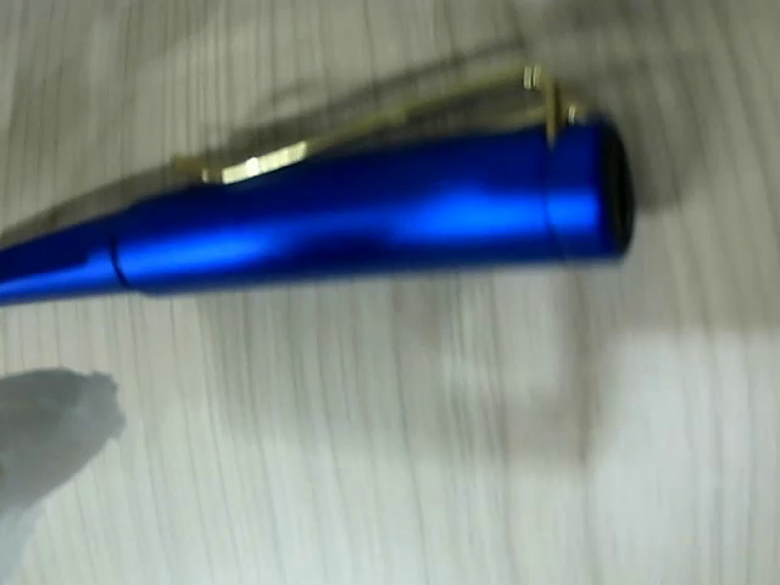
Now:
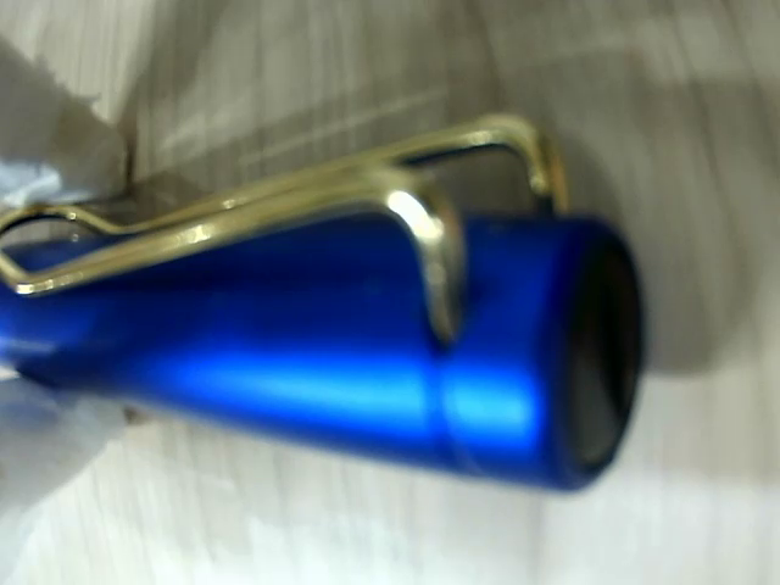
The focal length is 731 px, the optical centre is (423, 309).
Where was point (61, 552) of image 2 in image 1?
[166, 494]
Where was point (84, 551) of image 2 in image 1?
[196, 487]
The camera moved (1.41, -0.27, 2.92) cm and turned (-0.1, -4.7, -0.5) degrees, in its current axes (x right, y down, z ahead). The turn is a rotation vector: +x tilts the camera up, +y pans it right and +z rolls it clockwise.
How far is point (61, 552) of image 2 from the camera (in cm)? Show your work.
In image 1: (166, 494)
Lens distortion: too large to triangulate
Estimated depth: about 7.4 cm
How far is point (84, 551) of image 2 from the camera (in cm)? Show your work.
In image 1: (196, 487)
Lens distortion: too large to triangulate
Estimated depth: about 7.0 cm
